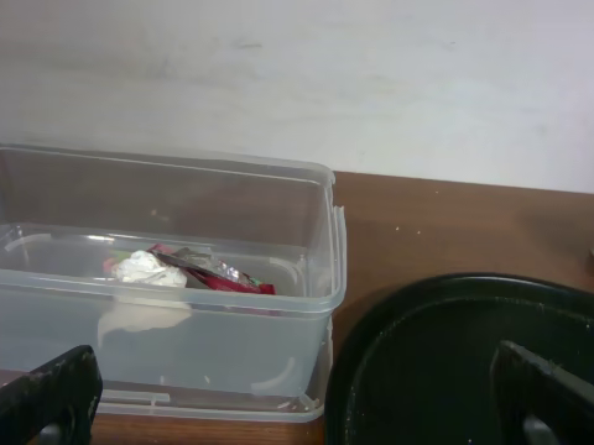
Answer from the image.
Measure the surface at (366, 120) to the surface at (555, 333), straight line.

14.5in

ok so the surface at (63, 402) and the surface at (303, 114), which one is further away from the camera in this shot

the surface at (303, 114)

Please verify whether the lens is less than 1.5in from the surface at (74, 381).

no

What's the z-distance of the surface at (77, 135) from the camera?

23.3in

Does the surface at (366, 120) or the surface at (555, 333) sit farther from the camera?

the surface at (366, 120)

Tell me the distance between the surface at (77, 135) and the surface at (74, 381).

23.6in

Could you tell me how far apart the surface at (303, 114) and the surface at (63, 402) really are?

21.5in

